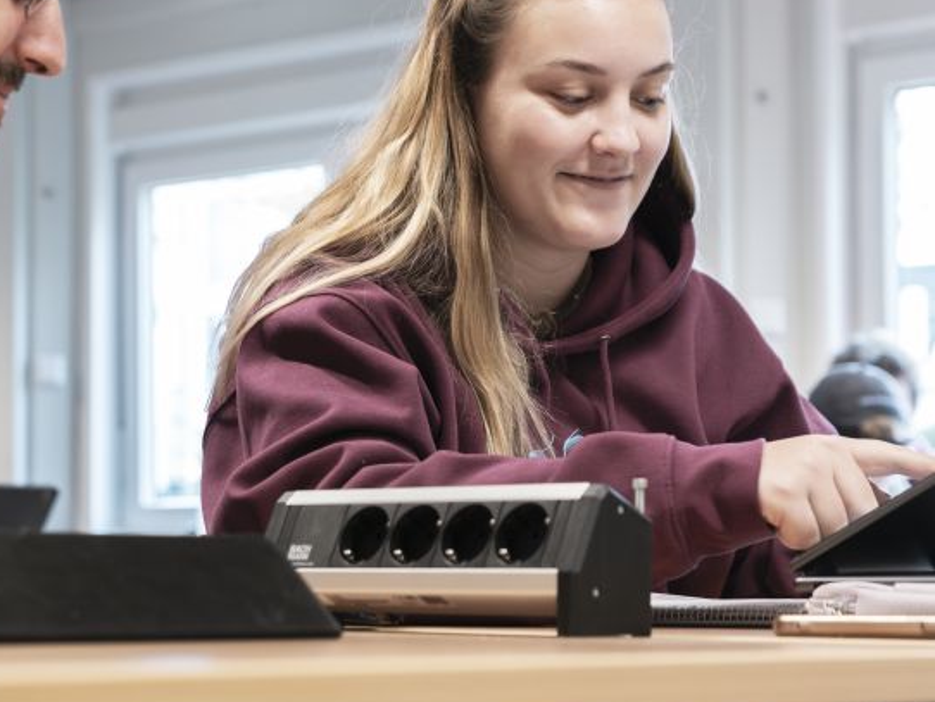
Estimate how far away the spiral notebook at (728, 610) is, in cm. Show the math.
Opposite edges: (650, 606), (805, 612)
Real span ≈ 9.8 cm
Apparent span = sqrt((805 - 650)^2 + (612 - 606)^2) = 155 px
Focal length ≈ 2170 px
Distance from the camera = focal length * real span / apparent span = 2170 * 9.8 / 155 = 137.2 cm
